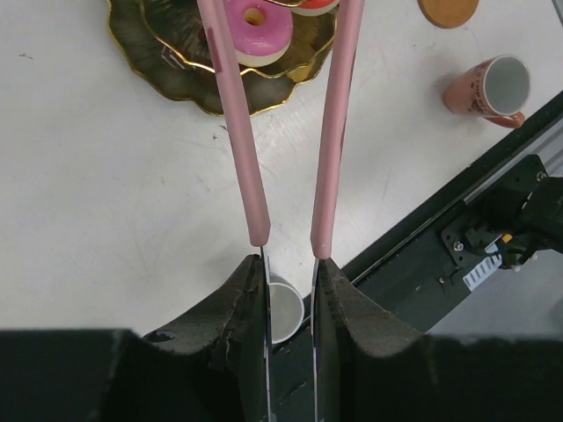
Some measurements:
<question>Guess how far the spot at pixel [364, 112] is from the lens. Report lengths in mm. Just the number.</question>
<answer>486</answer>
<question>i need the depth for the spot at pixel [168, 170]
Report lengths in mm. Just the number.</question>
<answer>442</answer>
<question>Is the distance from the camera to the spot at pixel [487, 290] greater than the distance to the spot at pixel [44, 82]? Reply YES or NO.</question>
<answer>YES</answer>
